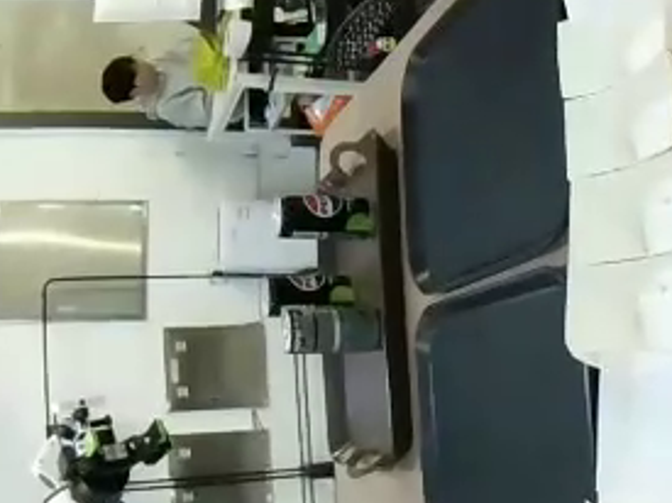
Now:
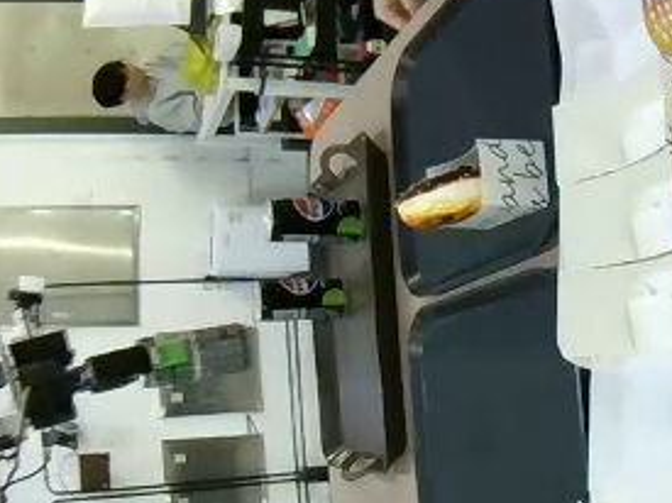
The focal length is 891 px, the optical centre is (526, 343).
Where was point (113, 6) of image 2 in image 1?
[124, 1]
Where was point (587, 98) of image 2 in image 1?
[598, 95]
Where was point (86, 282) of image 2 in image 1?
[94, 276]
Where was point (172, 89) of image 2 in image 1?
[181, 85]
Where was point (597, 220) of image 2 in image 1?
[607, 217]
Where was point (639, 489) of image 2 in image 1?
[646, 488]
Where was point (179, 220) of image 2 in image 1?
[187, 216]
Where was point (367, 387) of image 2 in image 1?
[374, 383]
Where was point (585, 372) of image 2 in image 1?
[594, 370]
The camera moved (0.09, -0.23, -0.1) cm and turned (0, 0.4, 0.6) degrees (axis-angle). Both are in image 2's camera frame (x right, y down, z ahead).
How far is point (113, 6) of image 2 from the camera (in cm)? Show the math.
In image 1: (124, 1)
Lens distortion: too large to triangulate
Depth by eye ≈ 222.6 cm
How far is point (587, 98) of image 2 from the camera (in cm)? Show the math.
In image 1: (598, 95)
Lens distortion: small
Without the rotation = (598, 95) rotated by (0, -0.4, -0.6) degrees = (589, 94)
Disparity in y = 94 - 98 = -4 px, too small to triangulate
Depth by eye ≈ 51.7 cm
